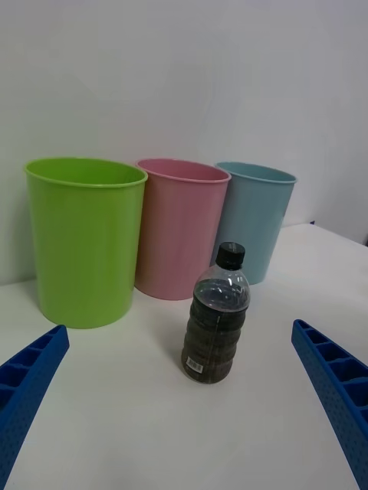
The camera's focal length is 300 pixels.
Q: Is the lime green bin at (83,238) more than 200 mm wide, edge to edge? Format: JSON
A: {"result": false}
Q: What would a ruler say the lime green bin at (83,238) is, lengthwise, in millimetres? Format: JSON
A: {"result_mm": 269}
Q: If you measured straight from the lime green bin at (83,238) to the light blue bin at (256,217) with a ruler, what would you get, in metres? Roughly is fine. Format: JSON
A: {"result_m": 0.32}
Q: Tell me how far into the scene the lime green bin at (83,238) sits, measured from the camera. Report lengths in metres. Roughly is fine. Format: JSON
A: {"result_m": 0.38}
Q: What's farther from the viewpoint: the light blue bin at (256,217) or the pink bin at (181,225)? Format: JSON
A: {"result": "light blue bin"}
